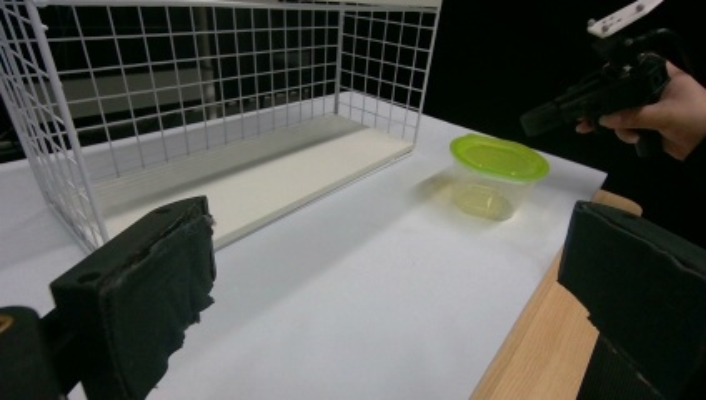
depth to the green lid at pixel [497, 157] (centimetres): 39.3
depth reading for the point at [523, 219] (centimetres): 39.5
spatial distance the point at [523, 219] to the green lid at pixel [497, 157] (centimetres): 7.4
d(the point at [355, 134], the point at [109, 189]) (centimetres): 31.1
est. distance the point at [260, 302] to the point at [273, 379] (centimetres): 6.1
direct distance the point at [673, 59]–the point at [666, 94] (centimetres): 4.2
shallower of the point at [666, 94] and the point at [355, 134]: point at [666, 94]
